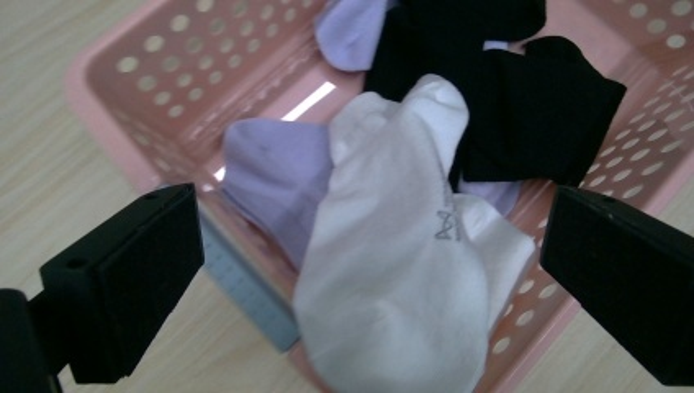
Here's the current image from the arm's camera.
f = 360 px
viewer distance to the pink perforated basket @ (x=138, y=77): 6.5 inches
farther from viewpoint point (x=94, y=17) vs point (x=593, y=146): point (x=94, y=17)
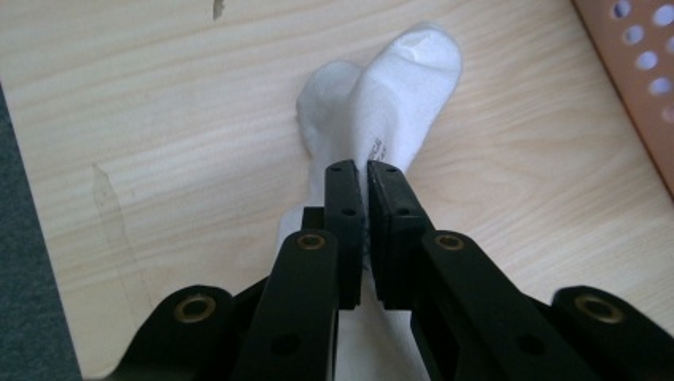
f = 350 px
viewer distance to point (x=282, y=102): 7.0 inches
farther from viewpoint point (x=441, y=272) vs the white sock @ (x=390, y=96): the white sock @ (x=390, y=96)
